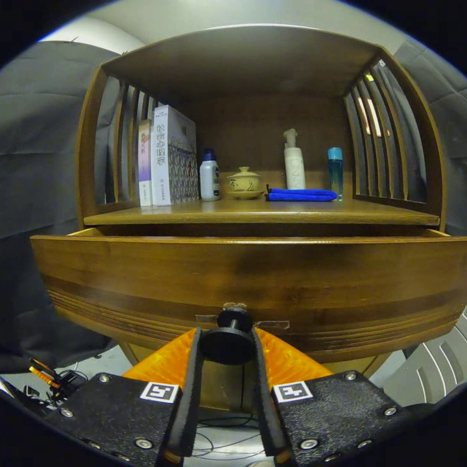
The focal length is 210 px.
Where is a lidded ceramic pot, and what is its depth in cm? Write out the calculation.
Pixel: (243, 183)
Opposite edges: (228, 183), (260, 183)
Size in pixels = 260 - 228 = 32 px
Actual size ~ 7.1 cm
Depth = focal length * actual size / size in pixels = 210 * 7.1 / 32 = 46.6 cm
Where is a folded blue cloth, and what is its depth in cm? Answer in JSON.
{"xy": [300, 195], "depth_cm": 38.7}
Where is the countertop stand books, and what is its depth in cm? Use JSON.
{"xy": [167, 155], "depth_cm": 37.7}
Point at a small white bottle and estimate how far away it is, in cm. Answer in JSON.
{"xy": [209, 176], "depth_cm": 45.1}
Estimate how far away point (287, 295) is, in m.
0.155
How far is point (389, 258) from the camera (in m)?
0.127
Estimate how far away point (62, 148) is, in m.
0.646
